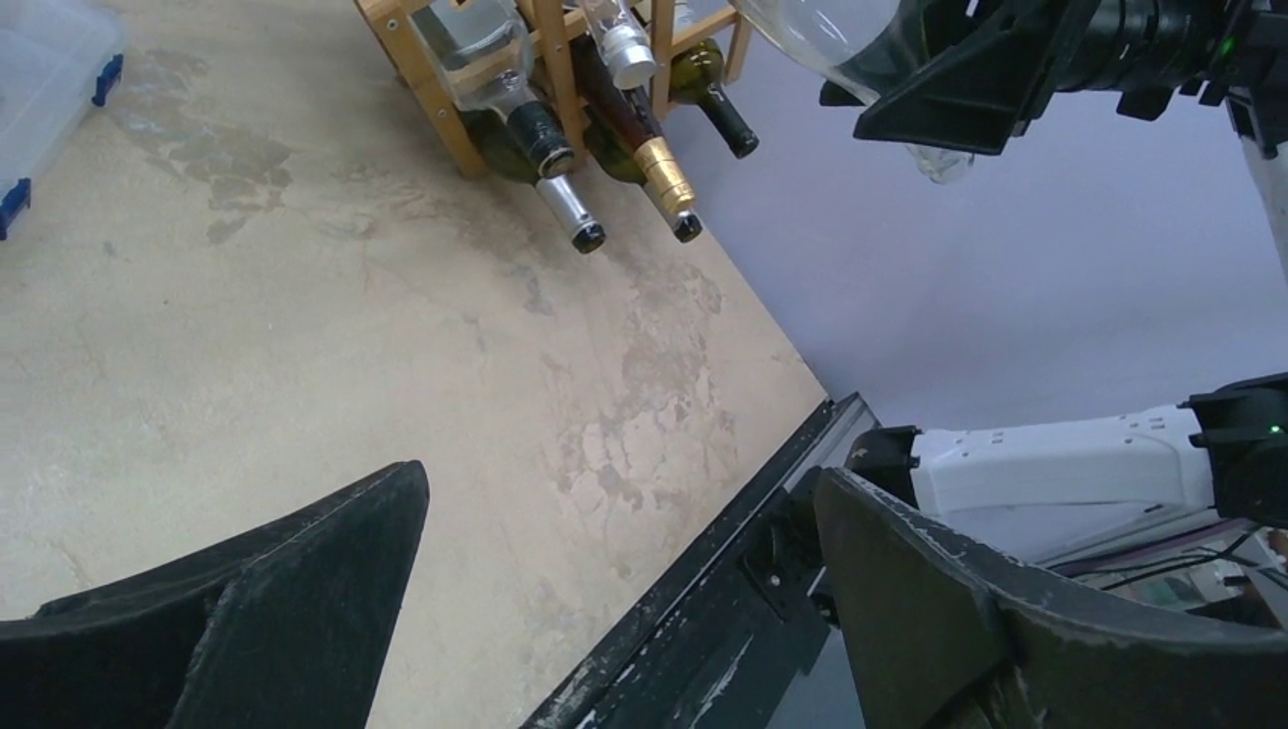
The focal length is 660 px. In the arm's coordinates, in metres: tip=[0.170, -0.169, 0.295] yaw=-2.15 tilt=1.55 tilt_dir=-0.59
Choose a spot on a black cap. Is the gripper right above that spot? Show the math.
Black cap: pixel (593, 236)
Going straight down, the gripper lands at: (280, 715)
Error right in the picture ≈ 0.096 m
Error up in the picture ≈ 0.357 m
Picture right, in the arm's axes = (cos(yaw), sin(yaw)) = (cos(-2.15), sin(-2.15)) = (-0.547, -0.837)
Picture up, in the arm's axes = (-sin(yaw), cos(yaw)) = (0.837, -0.547)
Move = error right * picture right + error up * picture up = 0.096 * (-0.547, -0.837) + 0.357 * (0.837, -0.547) = (0.246, -0.276) m
New position = tip + move = (0.170, -0.169) + (0.246, -0.276) = (0.416, -0.445) m
Distance to move = sqrt(0.246^2 + (-0.276)^2) = 0.370 m
Lined up (within 0.02 m)? 0.370 >= 0.02, so no
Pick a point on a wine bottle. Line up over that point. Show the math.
Wine bottle: pixel (471, 31)
Going straight down, the gripper lands at: (280, 715)
Error right in the picture ≈ -0.057 m (as if seen from straight overhead; perspective puts the point's pixel right of the landing spot)
Error up in the picture ≈ 0.374 m
Picture right, in the arm's axes = (cos(yaw), sin(yaw)) = (cos(-2.15), sin(-2.15)) = (-0.547, -0.837)
Picture up, in the arm's axes = (-sin(yaw), cos(yaw)) = (0.837, -0.547)
Move = error right * picture right + error up * picture up = -0.057 * (-0.547, -0.837) + 0.374 * (0.837, -0.547) = (0.344, -0.157) m
New position = tip + move = (0.170, -0.169) + (0.344, -0.157) = (0.514, -0.326) m
Distance to move = sqrt(0.344^2 + (-0.157)^2) = 0.378 m
Lined up already (within 0.02 m)? 0.378 >= 0.02, so no
